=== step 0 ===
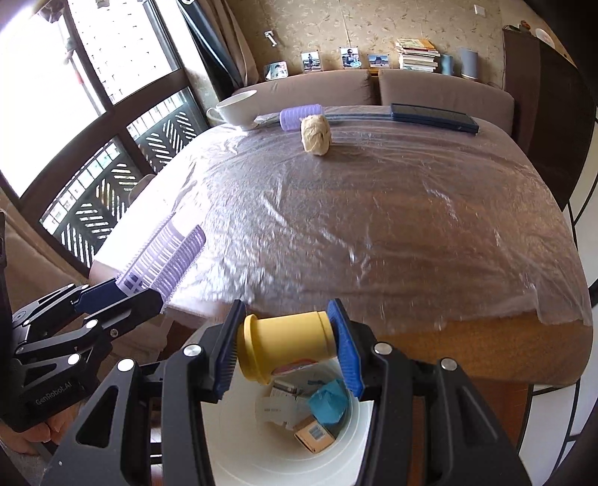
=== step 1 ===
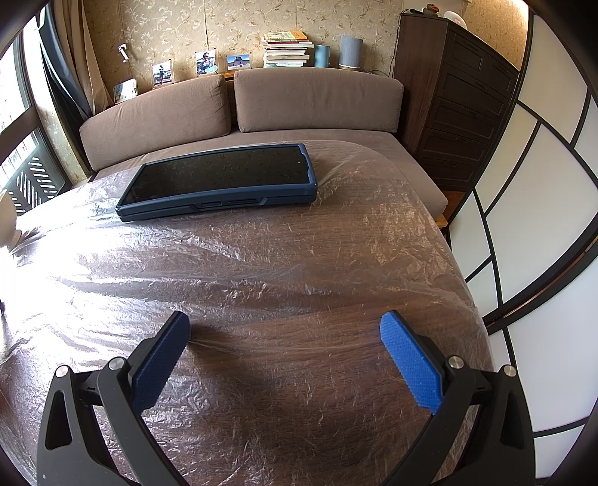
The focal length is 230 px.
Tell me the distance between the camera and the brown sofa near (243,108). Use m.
1.013
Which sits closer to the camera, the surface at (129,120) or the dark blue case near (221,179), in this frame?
dark blue case near (221,179)
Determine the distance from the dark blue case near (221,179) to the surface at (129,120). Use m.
1.273
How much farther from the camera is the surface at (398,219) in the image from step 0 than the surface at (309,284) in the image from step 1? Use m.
0.063
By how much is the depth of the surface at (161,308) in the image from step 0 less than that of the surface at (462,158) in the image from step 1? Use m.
1.079
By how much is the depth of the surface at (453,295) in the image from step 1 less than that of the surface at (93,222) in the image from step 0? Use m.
0.793
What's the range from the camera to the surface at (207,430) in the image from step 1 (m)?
0.082
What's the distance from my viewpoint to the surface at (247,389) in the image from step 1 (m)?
0.096
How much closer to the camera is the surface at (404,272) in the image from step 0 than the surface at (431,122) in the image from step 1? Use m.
0.842
